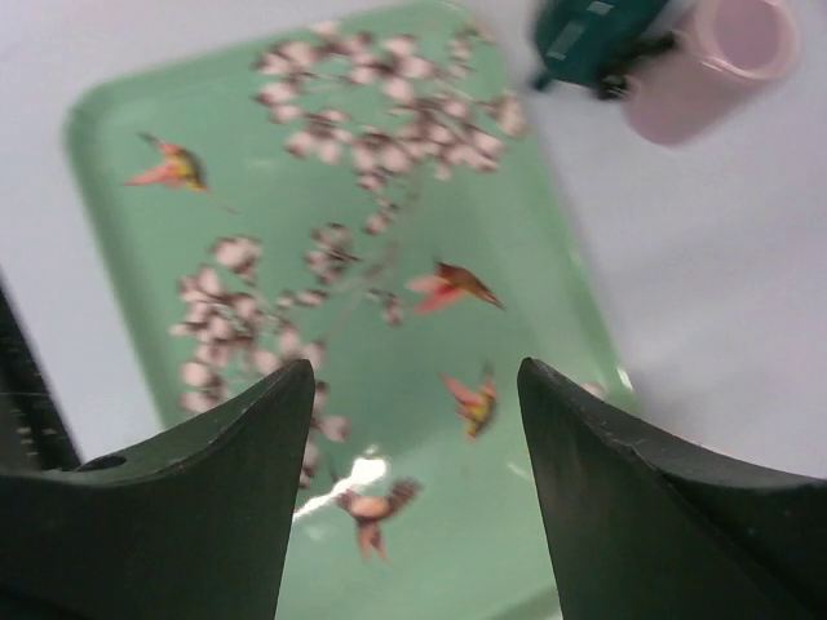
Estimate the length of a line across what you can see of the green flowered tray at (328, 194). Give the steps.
Physical span ≈ 31.3 cm
Edges: (159, 410), (578, 261)
Apparent span = √((578 - 159)² + (410 - 261)²) = 445 px
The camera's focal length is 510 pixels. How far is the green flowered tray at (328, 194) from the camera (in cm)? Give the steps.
Depth = focal length × physical span / apparent span = 510 × 31.3 / 445 = 35.9 cm
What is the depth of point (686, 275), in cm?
40.3
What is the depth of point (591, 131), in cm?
40.3
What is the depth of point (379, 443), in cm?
34.9
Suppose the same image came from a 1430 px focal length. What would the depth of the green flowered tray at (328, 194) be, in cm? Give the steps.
Depth = focal length × physical span / apparent span = 1430 × 31.3 / 445 = 100.6 cm
